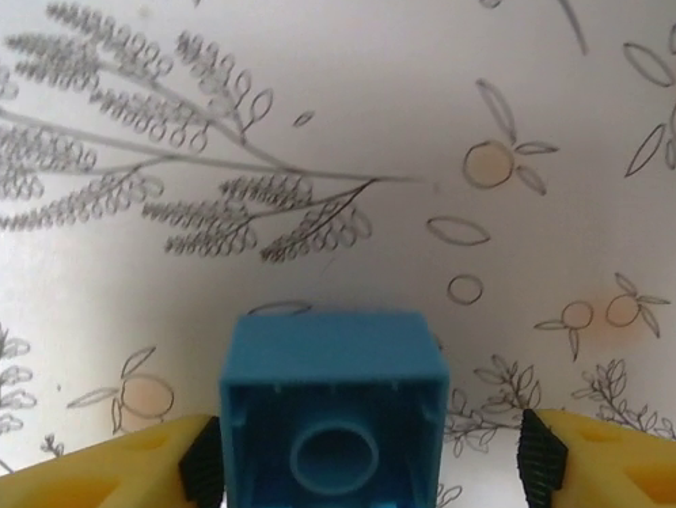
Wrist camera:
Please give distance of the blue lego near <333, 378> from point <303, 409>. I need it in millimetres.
Just about 8mm.
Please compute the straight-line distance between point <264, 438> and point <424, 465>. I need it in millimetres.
Roughly 25mm.
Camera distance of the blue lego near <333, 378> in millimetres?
Looks like 75mm.
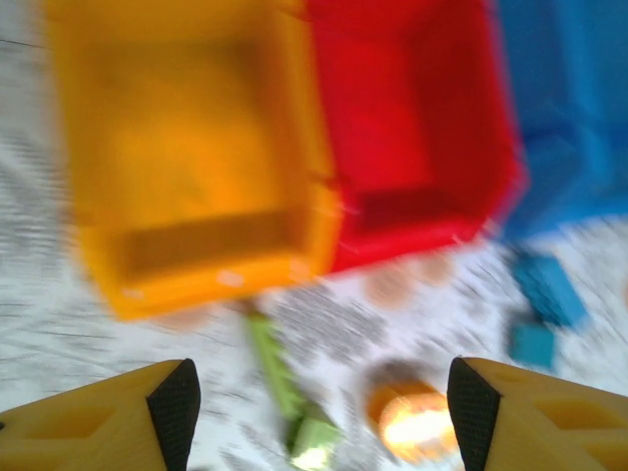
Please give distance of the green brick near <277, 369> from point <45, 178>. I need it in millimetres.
Just about 180mm.
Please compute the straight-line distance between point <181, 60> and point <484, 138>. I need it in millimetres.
Roughly 200mm.
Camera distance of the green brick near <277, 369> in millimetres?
Looks like 239mm.
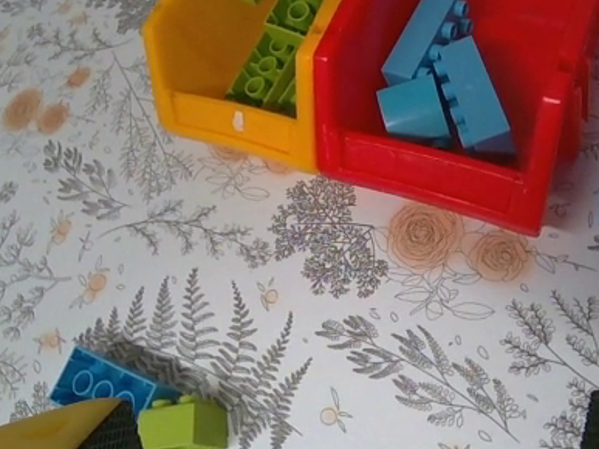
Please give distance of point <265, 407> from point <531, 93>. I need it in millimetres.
Just about 219mm.
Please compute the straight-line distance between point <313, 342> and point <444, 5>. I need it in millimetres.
Roughly 198mm.
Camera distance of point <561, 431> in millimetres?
Looks like 255mm.
